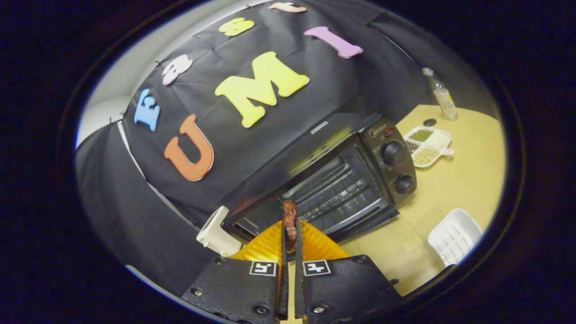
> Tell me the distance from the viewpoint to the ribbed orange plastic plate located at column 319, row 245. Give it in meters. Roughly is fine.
The ribbed orange plastic plate located at column 319, row 245 sits about 0.09 m away.
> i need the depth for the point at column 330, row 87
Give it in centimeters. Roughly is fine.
Maybe 51 cm.
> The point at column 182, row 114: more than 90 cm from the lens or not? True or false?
false
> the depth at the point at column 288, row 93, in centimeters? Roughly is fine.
It's about 53 cm away.
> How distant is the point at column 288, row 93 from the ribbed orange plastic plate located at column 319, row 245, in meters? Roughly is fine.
About 0.59 m, straight-line.
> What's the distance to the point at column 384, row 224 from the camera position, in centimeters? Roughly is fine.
Estimated at 20 cm.
